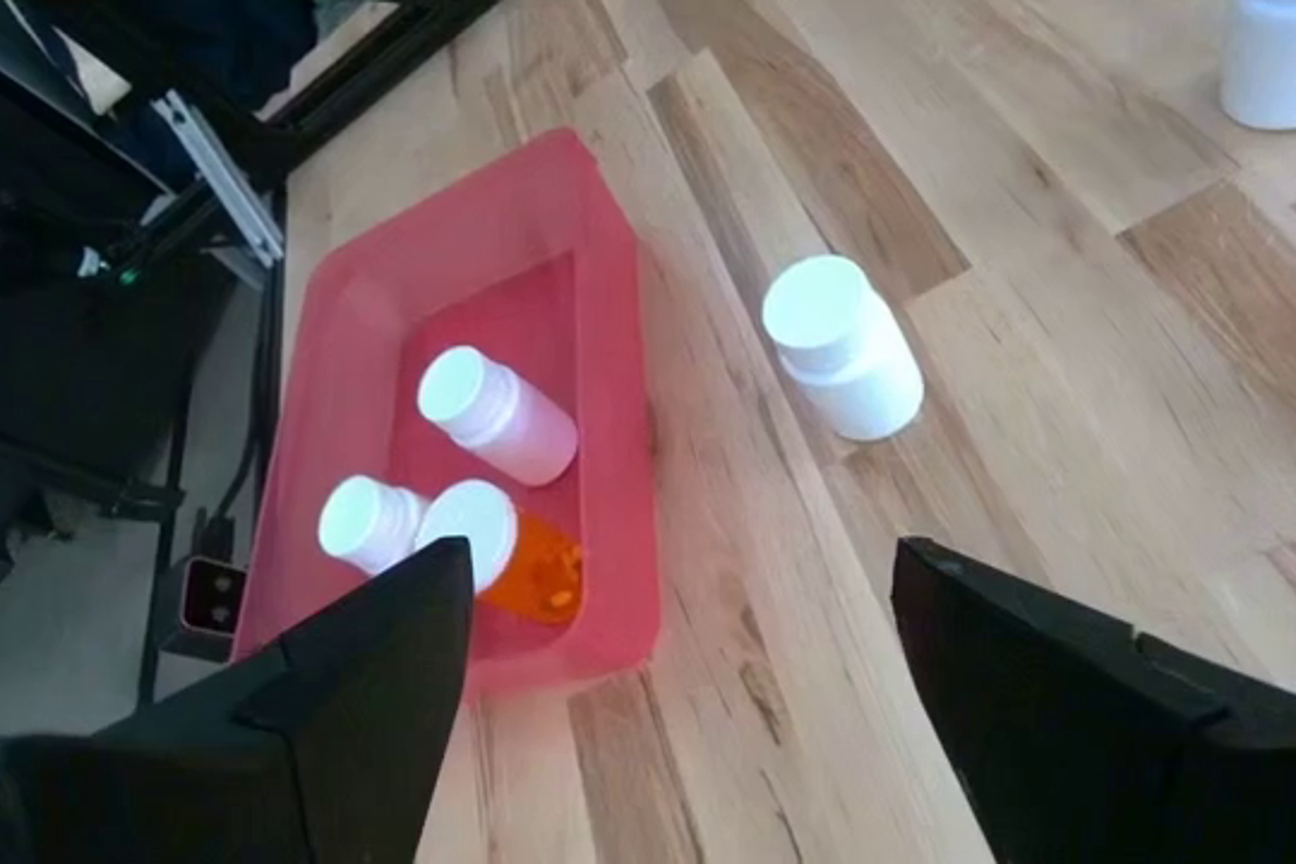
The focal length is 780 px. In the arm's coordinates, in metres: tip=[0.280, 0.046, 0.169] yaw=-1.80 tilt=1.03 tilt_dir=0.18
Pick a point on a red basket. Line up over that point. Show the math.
Red basket: at (498, 272)
Going straight down, the gripper lands at: (983, 748)
Offset right in the image ≈ -0.199 m
Offset up in the image ≈ 0.274 m
Image right, in the arm's axes = (cos(yaw), sin(yaw)) = (cos(-1.80), sin(-1.80)) = (-0.227, -0.974)
Image up, in the arm's axes = (-sin(yaw), cos(yaw)) = (0.974, -0.227)
Move = offset right · image right + offset up · image up = -0.199 · (-0.227, -0.974) + 0.274 · (0.974, -0.227) = (0.312, 0.132) m
New position = tip + move = (0.280, 0.046) + (0.312, 0.132) = (0.592, 0.178) m
Distance to move = √(0.312² + 0.132²) = 0.339 m
Lined up to begin with (within 0.02 m)? 0.339 ≥ 0.02, so no
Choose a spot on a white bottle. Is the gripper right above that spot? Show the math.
White bottle: at (843, 351)
Going straight down, the gripper lands at: (983, 748)
Offset right in the image ≈ -0.003 m
Offset up in the image ≈ 0.111 m
Image right, in the arm's axes = (cos(yaw), sin(yaw)) = (cos(-1.80), sin(-1.80)) = (-0.227, -0.974)
Image up, in the arm's axes = (-sin(yaw), cos(yaw)) = (0.974, -0.227)
Move = offset right · image right + offset up · image up = -0.003 · (-0.227, -0.974) + 0.111 · (0.974, -0.227) = (0.109, -0.022) m
New position = tip + move = (0.280, 0.046) + (0.109, -0.022) = (0.389, 0.024) m
Distance to move = √(0.109² + (-0.022)²) = 0.111 m
Lined up (within 0.02 m)? 0.111 ≥ 0.02, so no
